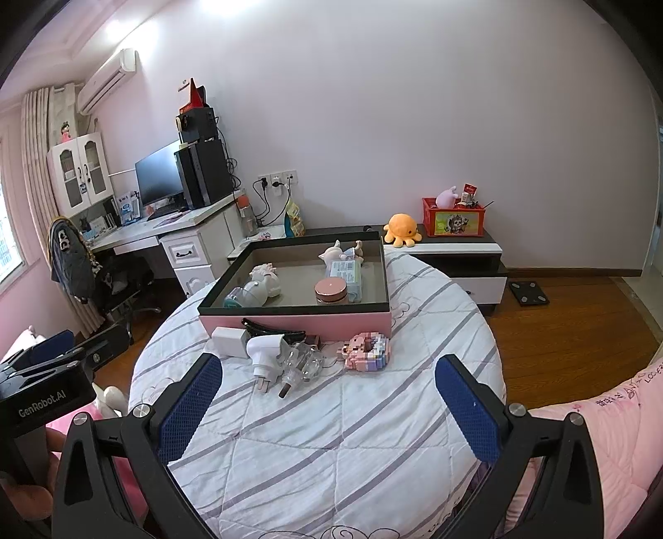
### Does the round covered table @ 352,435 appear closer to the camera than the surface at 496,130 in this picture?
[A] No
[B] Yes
B

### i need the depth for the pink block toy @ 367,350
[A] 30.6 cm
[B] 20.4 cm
A

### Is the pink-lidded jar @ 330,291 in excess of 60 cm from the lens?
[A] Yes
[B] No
B

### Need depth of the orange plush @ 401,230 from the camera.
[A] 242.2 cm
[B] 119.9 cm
B

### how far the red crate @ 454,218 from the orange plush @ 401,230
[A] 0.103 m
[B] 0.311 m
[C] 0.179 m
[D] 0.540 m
B

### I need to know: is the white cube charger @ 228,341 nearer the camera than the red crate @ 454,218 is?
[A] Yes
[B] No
A

